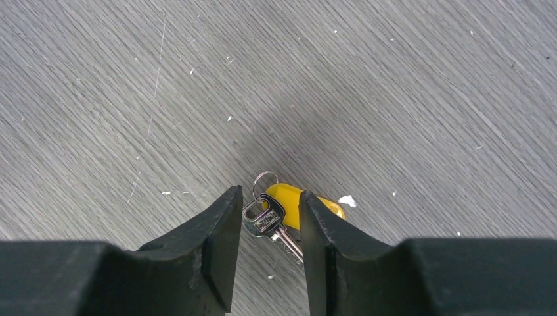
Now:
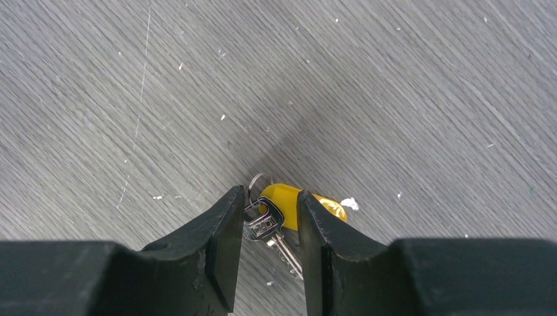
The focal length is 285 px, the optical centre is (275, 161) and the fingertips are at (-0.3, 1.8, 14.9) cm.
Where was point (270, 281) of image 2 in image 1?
[271, 275]
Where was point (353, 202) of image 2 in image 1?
[350, 199]
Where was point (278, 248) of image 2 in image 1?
[282, 241]
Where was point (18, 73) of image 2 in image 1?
[42, 76]
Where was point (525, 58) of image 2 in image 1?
[508, 67]
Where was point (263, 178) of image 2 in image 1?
[267, 177]
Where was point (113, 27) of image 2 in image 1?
[131, 35]
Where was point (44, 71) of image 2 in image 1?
[66, 74]
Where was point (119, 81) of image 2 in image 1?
[135, 84]
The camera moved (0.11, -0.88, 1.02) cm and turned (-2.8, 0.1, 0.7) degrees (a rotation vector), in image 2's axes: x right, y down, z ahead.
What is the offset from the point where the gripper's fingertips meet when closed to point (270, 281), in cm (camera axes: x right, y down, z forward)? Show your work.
Same point in image 1: (271, 275)
Lens distortion: small
Without the rotation = (271, 275) rotated by (2.8, -0.1, -0.7) degrees = (272, 259)
Disparity in y = 259 - 281 = -22 px
Pixels from centre = 259 - 161 = 98 px
Depth = (focal length * move down - pixels from centre * move ahead) / disparity = (285 * (-0.88) - 98 * 1.02) / (-22) = (-250.8 - 99.96) / (-22) = -350.76 / (-22) = 15.9 cm
Right of the camera = (x - centre x) * depth / focal length = (270 - 275) * 15.9 / 285 = -0.3 cm
Down from the camera = (y - centre y) * depth / focal length = (281 - 161) * 15.9 / 285 = 6.7 cm
Offset = (right, down, depth) - fingertips = (-0.3, 6.7, 15.9) - (-0.3, 1.8, 14.9) = (0.0, 4.9, 1.0) cm
Is that point where the fingertips would close? no
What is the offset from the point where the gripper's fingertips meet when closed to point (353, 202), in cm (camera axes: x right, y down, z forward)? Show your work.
Same point in image 1: (350, 199)
Lens distortion: small
Without the rotation = (350, 199) rotated by (2.8, -0.1, -0.7) degrees = (349, 184)
Disparity in y = 184 - 202 = -18 px
Pixels from centre = 184 - 161 = 23 px
Depth = (focal length * move down - pixels from centre * move ahead) / disparity = (285 * (-0.88) - 23 * 1.02) / (-18) = (-250.8 - 23.46) / (-18) = -274.26 / (-18) = 15.2 cm
Right of the camera = (x - centre x) * depth / focal length = (353 - 275) * 15.2 / 285 = 4.2 cm
Down from the camera = (y - centre y) * depth / focal length = (202 - 161) * 15.2 / 285 = 2.2 cm
Offset = (right, down, depth) - fingertips = (4.2, 2.2, 15.2) - (-0.3, 1.8, 14.9) = (4.5, 0.4, 0.3) cm
Is that point where the fingertips would close? maybe
